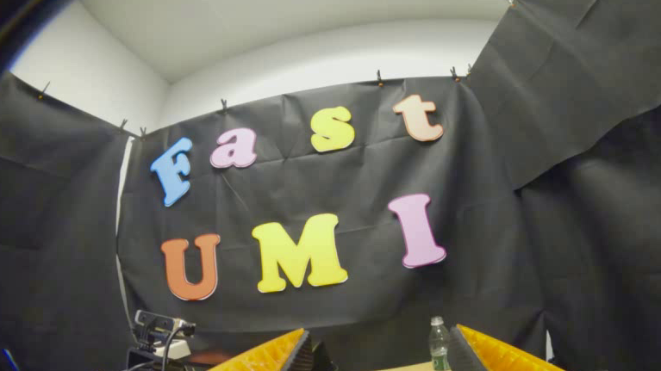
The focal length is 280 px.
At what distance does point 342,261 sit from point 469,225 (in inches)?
19.90

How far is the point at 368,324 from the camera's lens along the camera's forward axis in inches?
33.28

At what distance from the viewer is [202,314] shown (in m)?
0.94

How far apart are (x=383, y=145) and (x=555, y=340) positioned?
1.14 m

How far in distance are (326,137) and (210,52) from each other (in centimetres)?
193.8

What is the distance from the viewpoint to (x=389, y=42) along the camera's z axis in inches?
77.07

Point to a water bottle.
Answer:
(439, 351)

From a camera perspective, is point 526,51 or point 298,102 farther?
point 298,102

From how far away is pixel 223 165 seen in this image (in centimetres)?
121.4

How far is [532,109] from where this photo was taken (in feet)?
2.45

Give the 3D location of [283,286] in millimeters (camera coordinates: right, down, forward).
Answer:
(-188, 416, 960)

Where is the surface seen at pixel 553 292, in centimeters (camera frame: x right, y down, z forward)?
(75.6, 39.5, 64.7)

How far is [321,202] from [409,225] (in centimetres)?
36.2

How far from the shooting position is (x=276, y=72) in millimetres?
1970

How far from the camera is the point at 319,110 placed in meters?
1.31

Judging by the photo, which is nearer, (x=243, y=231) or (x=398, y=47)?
(x=243, y=231)

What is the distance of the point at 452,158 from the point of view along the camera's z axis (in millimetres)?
1064

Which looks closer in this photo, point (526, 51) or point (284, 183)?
point (526, 51)
